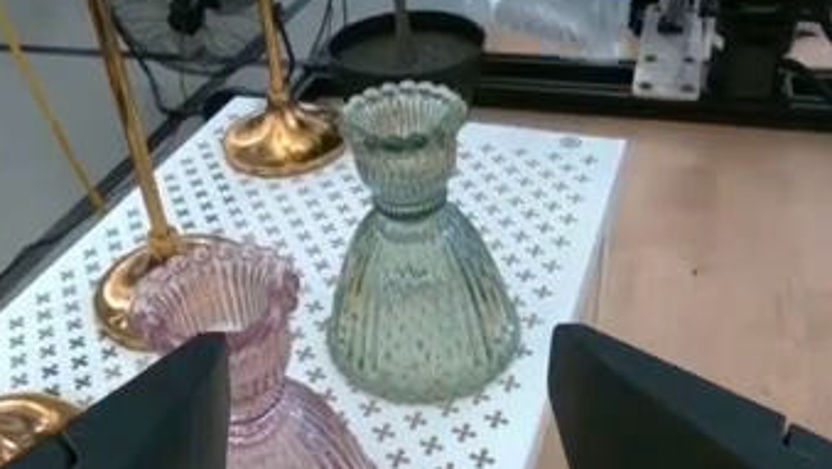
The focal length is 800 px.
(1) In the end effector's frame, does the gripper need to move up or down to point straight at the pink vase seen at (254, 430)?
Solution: Down.
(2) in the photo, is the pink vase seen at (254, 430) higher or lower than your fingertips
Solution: Lower.
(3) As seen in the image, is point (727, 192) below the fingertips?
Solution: No.
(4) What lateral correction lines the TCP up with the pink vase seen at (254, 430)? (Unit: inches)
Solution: Left: 1.0 in.
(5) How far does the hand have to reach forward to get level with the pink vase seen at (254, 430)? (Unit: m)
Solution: About 0.067 m.
